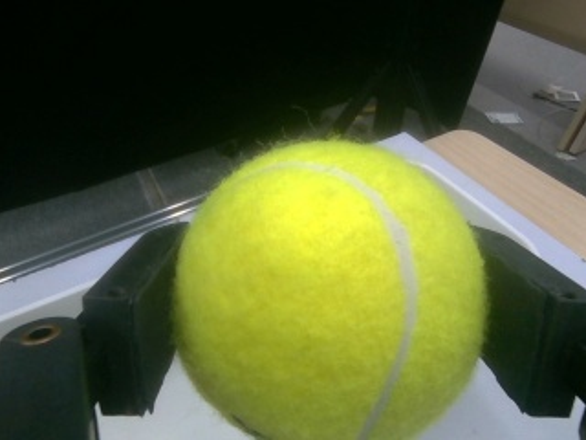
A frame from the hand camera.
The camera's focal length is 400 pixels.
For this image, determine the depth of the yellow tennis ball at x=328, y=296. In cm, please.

7 cm

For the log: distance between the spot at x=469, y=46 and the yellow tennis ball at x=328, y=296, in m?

1.31 m

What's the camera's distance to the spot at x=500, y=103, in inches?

69 in

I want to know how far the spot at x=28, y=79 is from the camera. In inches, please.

34 in

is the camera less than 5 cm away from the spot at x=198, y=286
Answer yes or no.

no

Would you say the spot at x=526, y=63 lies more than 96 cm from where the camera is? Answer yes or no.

yes

